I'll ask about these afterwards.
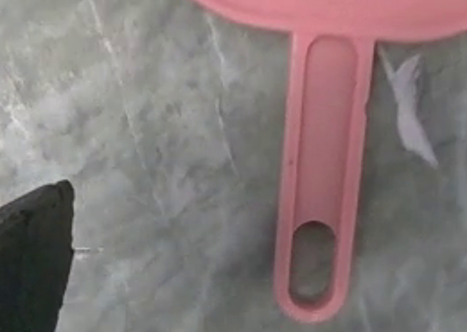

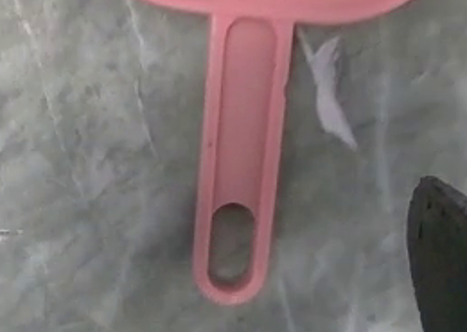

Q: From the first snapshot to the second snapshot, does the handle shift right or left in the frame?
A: left
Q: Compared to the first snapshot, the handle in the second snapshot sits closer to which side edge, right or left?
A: left
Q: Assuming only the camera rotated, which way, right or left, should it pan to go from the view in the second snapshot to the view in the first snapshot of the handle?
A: left
